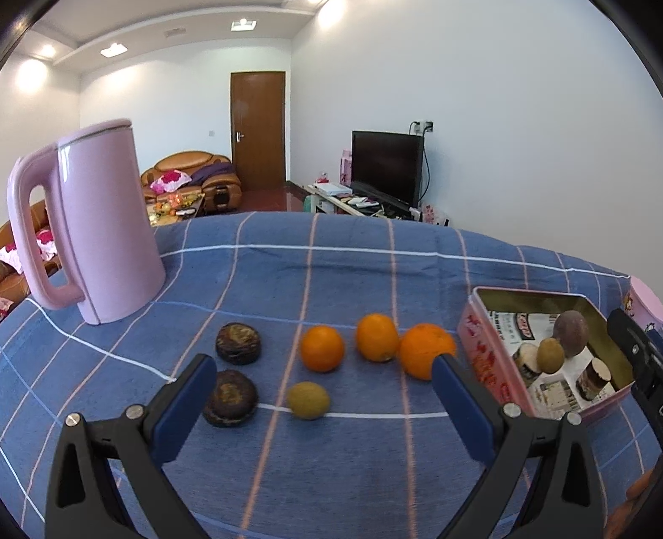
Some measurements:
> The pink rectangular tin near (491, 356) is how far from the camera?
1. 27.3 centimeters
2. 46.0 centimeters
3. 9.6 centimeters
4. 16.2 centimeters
4
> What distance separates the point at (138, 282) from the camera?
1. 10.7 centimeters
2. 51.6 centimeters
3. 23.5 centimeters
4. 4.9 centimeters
3
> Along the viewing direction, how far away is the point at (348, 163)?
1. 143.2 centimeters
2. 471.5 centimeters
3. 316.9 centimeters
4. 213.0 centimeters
4
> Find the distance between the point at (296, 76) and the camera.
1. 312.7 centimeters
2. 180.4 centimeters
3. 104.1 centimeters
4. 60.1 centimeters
1
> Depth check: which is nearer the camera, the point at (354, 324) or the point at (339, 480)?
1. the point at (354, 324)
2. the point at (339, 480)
2
